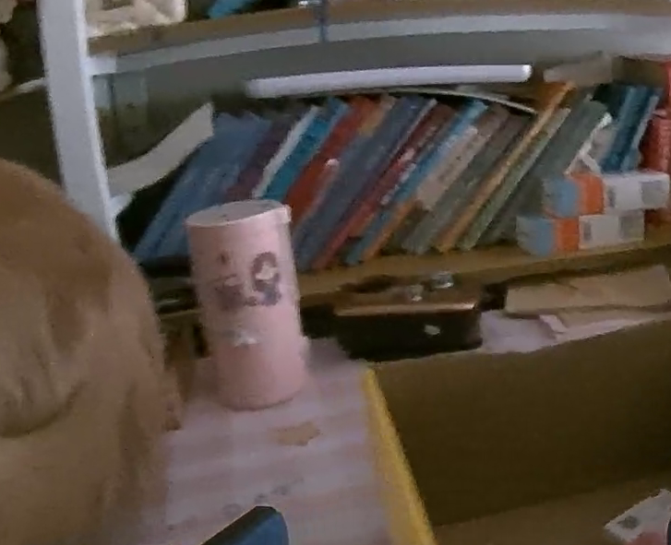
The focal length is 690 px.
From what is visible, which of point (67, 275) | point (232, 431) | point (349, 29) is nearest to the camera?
point (67, 275)

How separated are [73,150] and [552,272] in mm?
528

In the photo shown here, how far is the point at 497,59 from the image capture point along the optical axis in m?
0.801

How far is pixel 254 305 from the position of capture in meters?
0.551

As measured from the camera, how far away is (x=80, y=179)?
0.636m

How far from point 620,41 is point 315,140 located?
17.58 inches

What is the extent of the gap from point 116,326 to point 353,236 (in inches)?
15.12

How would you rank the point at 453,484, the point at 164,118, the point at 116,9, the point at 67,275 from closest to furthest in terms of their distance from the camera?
the point at 453,484 < the point at 67,275 < the point at 116,9 < the point at 164,118

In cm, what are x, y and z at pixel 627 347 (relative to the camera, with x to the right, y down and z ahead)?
(16.6, 4.2, 36.9)

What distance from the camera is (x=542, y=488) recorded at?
393 millimetres

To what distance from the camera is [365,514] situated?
0.420m

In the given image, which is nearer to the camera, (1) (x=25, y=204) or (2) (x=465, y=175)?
(1) (x=25, y=204)

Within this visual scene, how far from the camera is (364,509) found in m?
0.426

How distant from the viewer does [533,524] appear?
0.382m

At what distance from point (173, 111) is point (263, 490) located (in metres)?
0.575

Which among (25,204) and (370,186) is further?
(370,186)

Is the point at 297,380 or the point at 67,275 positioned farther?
the point at 297,380

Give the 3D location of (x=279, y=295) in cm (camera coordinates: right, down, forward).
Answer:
(-4.6, 1.8, 56.2)

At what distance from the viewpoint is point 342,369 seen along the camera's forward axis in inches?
24.51

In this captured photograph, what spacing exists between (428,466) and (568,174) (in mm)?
493

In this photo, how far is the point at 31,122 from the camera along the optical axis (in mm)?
878

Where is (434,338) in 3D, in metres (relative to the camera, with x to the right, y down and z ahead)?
(0.088, 0.059, 0.609)

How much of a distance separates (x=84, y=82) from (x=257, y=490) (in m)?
0.405
